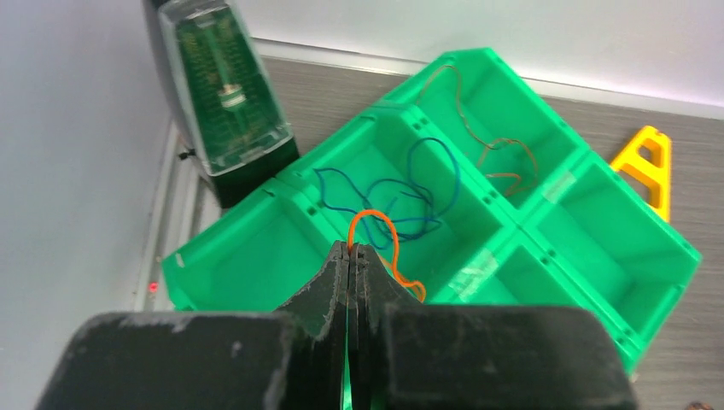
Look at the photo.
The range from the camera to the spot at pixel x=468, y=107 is 427 mm.
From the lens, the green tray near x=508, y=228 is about 314 mm away.
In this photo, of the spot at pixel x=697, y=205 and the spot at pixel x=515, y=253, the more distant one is the spot at pixel x=697, y=205.
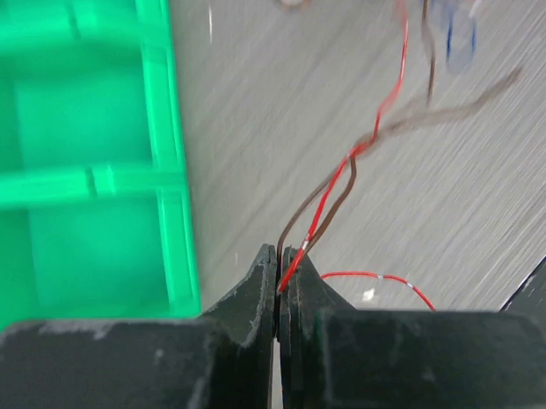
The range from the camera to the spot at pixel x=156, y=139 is 318 mm.
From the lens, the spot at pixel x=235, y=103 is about 357 mm away.
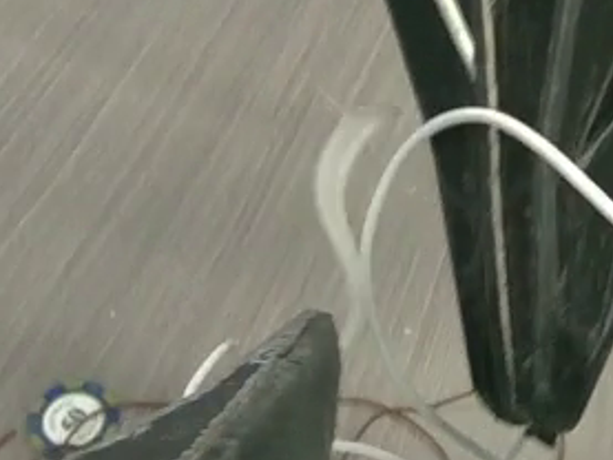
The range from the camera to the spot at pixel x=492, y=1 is 131 mm.
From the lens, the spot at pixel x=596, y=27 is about 138 mm away.
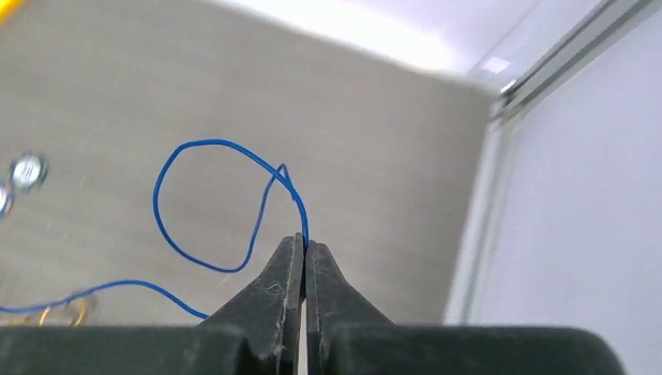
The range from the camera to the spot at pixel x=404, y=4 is 546 mm.
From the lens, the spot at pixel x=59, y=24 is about 543 mm away.
